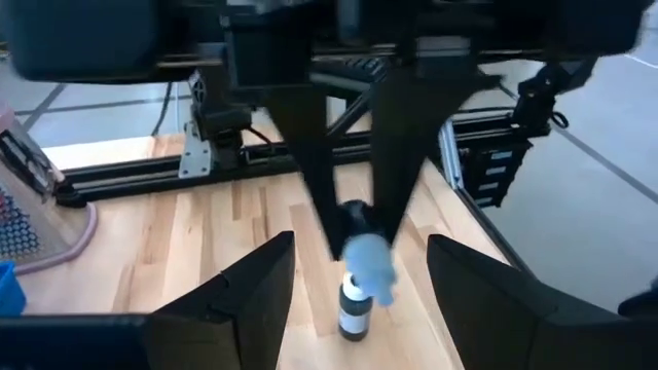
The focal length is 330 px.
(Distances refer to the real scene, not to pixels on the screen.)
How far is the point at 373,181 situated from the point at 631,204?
2185mm

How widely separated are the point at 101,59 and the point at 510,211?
1.84 m

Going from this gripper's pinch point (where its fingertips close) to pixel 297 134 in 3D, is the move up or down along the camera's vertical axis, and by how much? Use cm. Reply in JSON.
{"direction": "up", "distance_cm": 3.6}

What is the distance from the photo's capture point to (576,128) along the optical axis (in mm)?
2193

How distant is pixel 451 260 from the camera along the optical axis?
88 millimetres

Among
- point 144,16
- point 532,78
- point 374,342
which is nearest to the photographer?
point 144,16

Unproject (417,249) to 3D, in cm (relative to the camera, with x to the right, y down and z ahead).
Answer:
(12.0, 8.5, 46.4)

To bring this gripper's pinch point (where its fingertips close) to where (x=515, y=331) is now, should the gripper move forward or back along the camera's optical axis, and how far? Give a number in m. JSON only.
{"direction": "back", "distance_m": 0.046}

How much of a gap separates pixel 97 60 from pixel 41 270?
19.56 inches

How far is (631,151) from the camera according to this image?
2.00 meters

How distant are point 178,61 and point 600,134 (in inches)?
106.21

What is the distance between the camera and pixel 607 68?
9.558 feet

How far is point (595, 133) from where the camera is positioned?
2.13m

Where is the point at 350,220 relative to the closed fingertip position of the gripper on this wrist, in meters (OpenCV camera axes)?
(-0.003, -0.006, 0.023)

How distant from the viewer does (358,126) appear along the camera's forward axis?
0.69m

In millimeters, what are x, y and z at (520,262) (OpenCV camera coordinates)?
(256, 101, 449)

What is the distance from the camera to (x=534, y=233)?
1543 mm

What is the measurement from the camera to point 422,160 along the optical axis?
0.12 m

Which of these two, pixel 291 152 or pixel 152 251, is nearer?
pixel 291 152

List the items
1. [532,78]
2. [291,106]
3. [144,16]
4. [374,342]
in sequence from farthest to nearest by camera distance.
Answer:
[532,78] → [374,342] → [291,106] → [144,16]

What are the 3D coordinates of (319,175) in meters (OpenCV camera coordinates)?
(-0.004, -0.004, 0.117)

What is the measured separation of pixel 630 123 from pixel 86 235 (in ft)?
9.65

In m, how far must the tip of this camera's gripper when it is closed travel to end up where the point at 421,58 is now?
0.07

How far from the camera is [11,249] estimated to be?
16.40 inches

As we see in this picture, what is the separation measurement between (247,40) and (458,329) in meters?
0.10

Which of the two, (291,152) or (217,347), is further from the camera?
(291,152)

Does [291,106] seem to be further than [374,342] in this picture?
No
